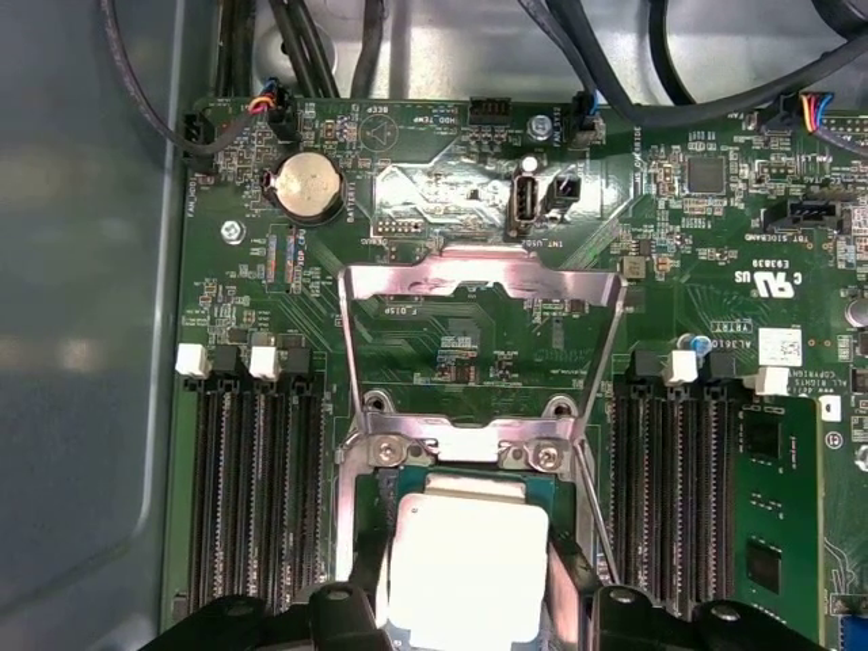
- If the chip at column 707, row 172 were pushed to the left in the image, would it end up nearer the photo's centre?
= yes
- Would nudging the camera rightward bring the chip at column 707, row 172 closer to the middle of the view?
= yes
